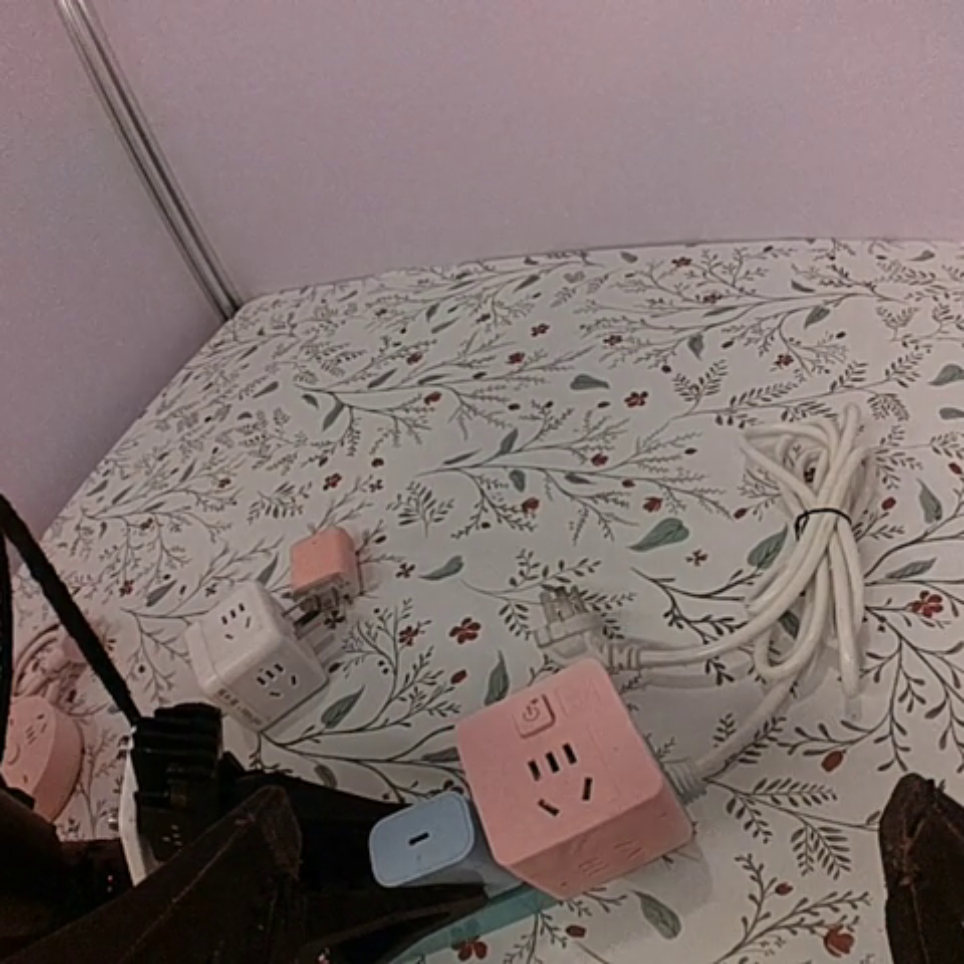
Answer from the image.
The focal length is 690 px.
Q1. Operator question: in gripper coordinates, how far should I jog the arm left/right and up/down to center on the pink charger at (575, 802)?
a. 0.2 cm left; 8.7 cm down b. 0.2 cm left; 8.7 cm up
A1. a

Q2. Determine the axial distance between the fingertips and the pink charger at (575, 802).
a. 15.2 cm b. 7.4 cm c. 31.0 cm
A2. b

